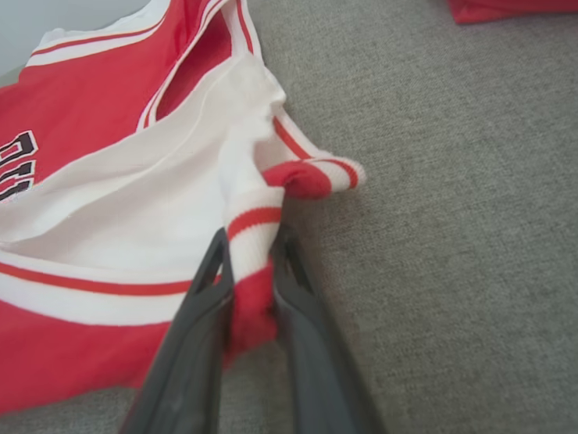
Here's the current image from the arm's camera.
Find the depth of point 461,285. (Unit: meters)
About 0.106 m.

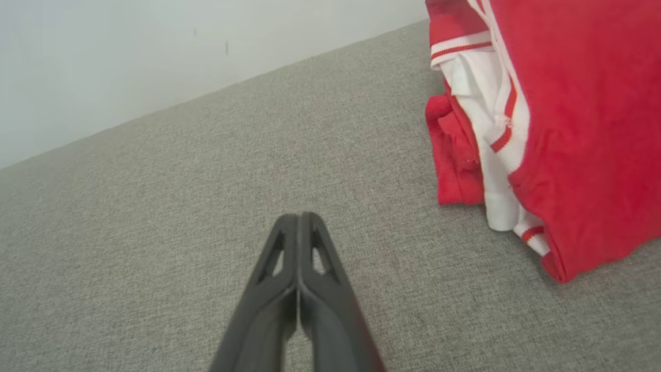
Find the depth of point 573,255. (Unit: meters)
About 0.141 m.

